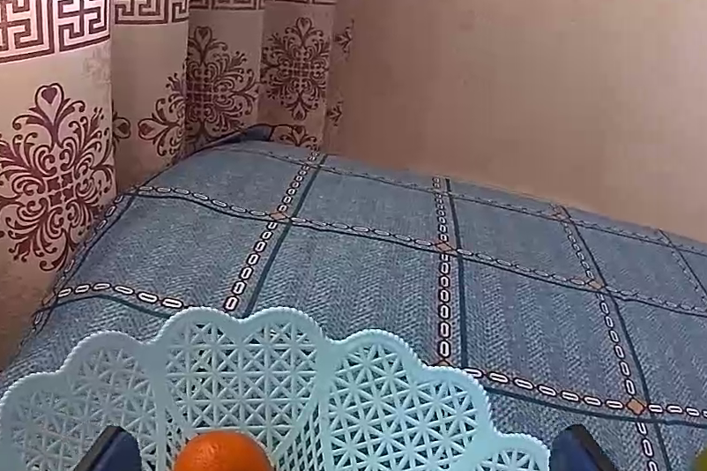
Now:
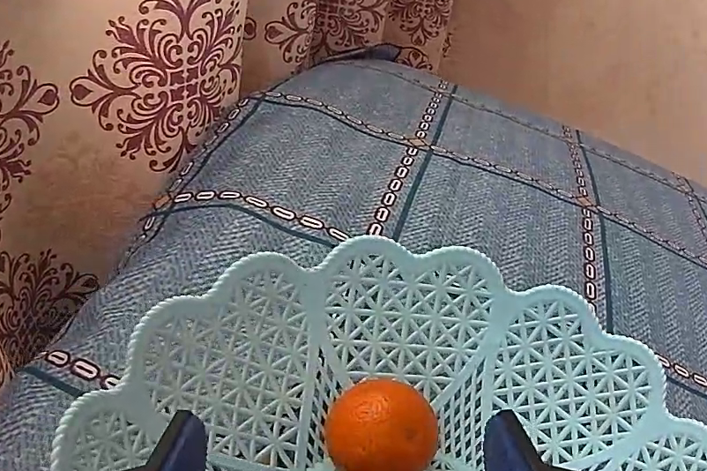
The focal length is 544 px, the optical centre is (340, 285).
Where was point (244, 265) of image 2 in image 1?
[87, 344]
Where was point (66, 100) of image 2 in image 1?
out of view
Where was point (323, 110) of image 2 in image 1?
[191, 198]
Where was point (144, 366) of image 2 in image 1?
[11, 432]
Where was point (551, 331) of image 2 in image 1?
[375, 371]
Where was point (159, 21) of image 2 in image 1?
[31, 135]
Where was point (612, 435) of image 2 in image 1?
[447, 459]
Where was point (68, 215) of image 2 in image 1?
out of view
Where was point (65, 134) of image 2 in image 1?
out of view
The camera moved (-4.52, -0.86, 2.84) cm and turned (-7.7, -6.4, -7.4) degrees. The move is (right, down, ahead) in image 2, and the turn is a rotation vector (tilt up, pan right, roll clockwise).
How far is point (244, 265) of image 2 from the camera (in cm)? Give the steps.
Same point in image 1: (87, 344)
Lens distortion: too large to triangulate
Depth by eye ≈ 17.7 cm
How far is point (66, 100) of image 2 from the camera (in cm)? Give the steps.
Same point in image 1: out of view, so can't triangulate
Depth by eye ≈ 29.2 cm
